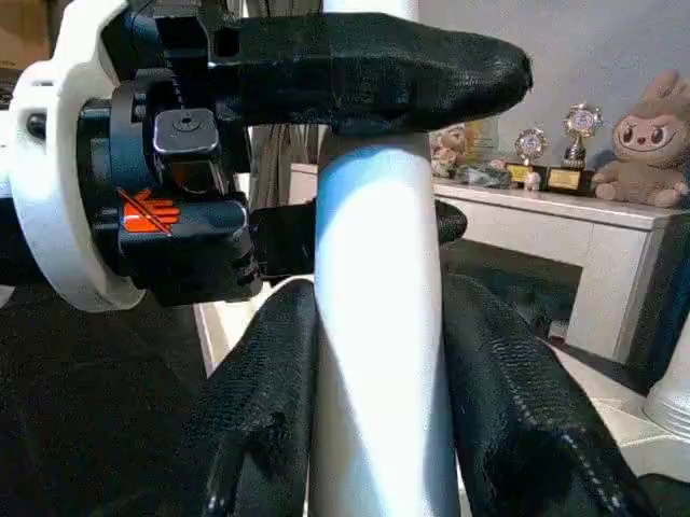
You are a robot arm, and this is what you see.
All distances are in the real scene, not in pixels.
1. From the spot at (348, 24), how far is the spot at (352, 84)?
16 millimetres.
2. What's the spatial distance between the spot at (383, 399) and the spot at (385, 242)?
36 millimetres.
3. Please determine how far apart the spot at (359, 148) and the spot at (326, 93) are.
18 millimetres.
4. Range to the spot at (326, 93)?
108 millimetres.
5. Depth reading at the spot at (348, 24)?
107 millimetres.
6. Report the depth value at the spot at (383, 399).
90 millimetres.
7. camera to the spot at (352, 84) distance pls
107 millimetres.
